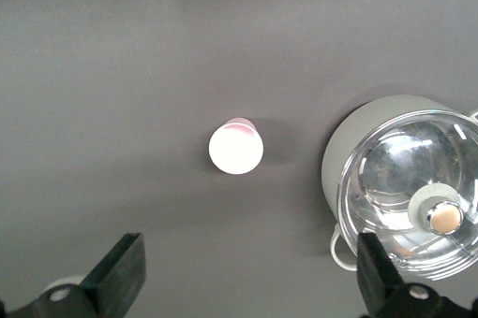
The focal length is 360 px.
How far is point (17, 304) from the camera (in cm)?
64.5
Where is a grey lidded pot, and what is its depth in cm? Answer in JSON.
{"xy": [419, 192], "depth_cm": 45.2}
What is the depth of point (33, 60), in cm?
56.6
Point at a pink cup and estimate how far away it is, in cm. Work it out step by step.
Location: (237, 147)
Edges: (212, 162), (258, 134)
Size in the image = √((258 − 212)² + (162 − 134)²) = 54 px
Actual size ≈ 7.9 cm
Distance from the camera = focal length × actual size ÷ size in the image = 360 × 7.9 ÷ 54 = 52.7 cm
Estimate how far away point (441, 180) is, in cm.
58.0
